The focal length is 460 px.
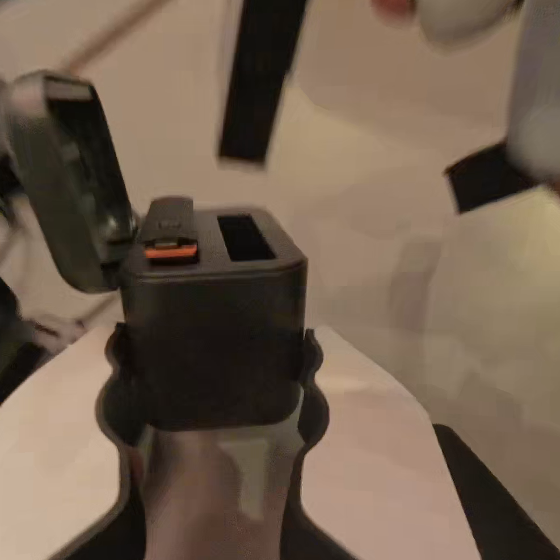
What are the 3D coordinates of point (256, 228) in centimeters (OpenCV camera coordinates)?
(-0.7, -1.2, 12.6)

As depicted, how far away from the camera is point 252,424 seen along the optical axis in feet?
0.39

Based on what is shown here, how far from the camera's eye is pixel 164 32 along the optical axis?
0.40m

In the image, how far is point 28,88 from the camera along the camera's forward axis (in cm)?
9.3

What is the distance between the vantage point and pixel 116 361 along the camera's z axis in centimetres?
11.0

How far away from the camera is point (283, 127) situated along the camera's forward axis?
308 millimetres

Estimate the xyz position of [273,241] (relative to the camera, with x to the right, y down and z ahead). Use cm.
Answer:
(-0.3, -0.8, 11.8)

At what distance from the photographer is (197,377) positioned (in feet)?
0.35

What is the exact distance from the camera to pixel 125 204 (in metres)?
0.12

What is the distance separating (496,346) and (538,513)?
2.65 inches

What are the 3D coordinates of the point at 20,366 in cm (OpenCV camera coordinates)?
(-9.3, 3.1, 14.9)

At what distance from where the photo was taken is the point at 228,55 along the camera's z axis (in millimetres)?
85

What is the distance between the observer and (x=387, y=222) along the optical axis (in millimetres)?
252
